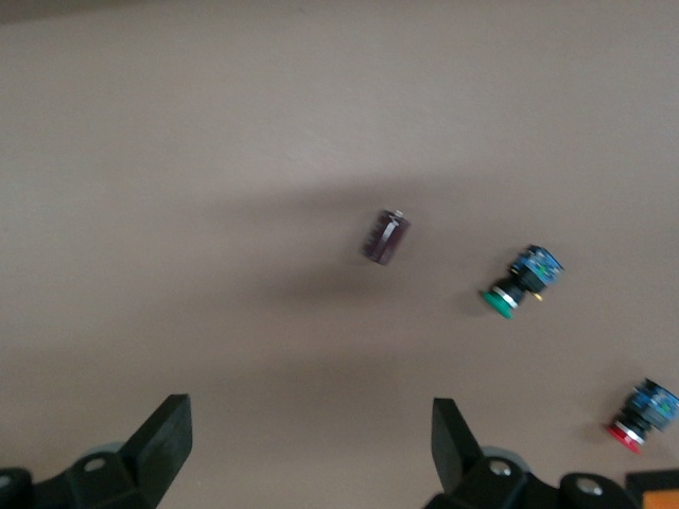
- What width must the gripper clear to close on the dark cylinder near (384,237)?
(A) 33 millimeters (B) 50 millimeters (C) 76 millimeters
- (A)
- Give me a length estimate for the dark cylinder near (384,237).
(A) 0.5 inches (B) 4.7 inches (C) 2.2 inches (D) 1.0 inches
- (C)
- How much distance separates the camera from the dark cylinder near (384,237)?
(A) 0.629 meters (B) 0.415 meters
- (B)
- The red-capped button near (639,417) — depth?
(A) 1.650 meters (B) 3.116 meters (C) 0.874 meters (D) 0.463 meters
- (D)
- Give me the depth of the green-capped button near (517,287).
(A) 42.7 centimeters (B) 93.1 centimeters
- (A)
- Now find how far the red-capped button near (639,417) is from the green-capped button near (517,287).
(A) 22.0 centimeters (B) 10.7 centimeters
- (A)
